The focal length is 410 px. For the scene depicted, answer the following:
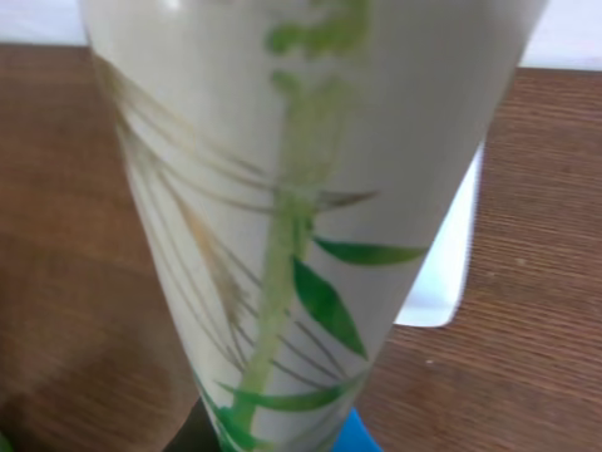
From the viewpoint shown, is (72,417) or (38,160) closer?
(72,417)

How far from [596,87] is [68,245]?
0.294m

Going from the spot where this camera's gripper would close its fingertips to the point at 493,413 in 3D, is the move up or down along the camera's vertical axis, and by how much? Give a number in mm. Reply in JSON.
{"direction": "down", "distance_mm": 41}

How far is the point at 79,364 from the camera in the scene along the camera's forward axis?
218 mm

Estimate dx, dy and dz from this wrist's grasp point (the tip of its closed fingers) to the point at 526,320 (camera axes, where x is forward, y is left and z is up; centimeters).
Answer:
(8.1, -10.1, -0.5)

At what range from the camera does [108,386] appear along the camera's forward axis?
21.0 centimetres

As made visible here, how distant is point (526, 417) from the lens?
0.545ft

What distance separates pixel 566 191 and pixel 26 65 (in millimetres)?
370

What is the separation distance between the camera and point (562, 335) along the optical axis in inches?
6.76

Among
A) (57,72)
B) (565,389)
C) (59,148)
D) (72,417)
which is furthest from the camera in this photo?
(57,72)

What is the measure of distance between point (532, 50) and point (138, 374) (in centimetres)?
25.4

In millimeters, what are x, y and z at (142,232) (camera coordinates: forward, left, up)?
(232, 93, -4)

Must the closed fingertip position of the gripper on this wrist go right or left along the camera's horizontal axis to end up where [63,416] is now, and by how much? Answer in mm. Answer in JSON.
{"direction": "left", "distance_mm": 122}

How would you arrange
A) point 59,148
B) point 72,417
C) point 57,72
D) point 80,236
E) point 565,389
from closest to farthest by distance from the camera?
point 565,389 → point 72,417 → point 80,236 → point 59,148 → point 57,72

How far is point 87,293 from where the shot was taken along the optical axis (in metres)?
0.230

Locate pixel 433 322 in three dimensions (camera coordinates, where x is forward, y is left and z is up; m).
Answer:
(0.170, -0.053, -0.039)

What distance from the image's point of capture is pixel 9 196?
267 millimetres

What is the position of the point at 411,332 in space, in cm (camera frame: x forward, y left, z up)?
(18.4, -4.9, -4.7)

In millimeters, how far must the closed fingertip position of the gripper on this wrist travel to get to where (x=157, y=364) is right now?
137

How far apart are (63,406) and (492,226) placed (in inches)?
9.41

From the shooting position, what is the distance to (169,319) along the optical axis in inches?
8.38

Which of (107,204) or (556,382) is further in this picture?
(107,204)

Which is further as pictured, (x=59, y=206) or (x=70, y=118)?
(x=70, y=118)

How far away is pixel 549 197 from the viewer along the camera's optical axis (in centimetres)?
18.8

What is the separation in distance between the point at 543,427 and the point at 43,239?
0.926 ft

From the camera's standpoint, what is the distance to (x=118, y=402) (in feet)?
0.677

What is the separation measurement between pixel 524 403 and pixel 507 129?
12.1cm
